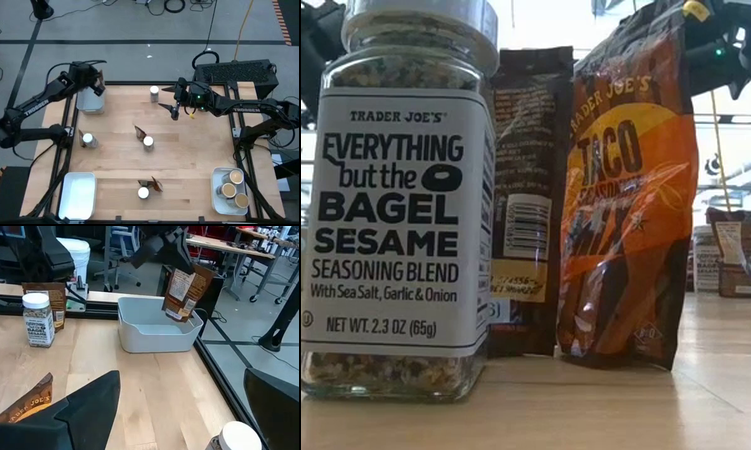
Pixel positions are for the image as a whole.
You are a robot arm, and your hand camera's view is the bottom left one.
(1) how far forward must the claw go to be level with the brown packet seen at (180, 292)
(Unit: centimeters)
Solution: Estimated 35.5 cm.
